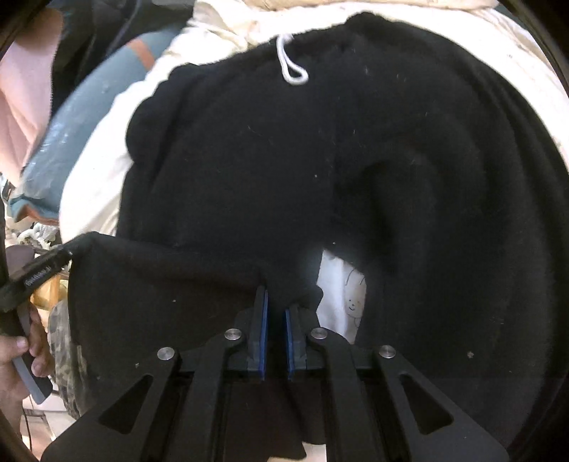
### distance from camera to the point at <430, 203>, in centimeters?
13.6

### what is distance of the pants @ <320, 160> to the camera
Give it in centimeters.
17.0

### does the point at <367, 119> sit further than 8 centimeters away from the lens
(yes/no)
Yes

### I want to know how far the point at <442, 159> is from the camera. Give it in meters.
0.135

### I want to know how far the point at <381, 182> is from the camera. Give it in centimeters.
15.3

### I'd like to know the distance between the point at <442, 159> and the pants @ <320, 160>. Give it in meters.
0.107

